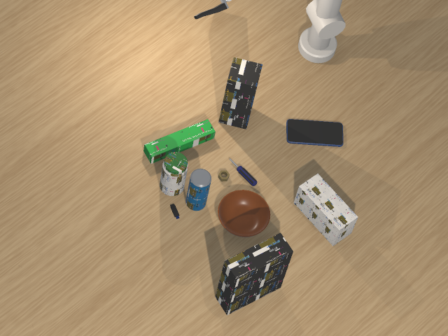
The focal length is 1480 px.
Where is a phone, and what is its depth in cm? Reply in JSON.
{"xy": [314, 132], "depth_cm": 394.3}
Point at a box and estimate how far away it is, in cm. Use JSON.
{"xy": [325, 209], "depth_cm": 373.5}
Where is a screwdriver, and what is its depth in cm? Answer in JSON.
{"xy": [245, 174], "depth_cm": 384.4}
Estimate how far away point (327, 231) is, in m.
3.77
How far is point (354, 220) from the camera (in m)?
3.74
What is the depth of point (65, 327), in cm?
359.2
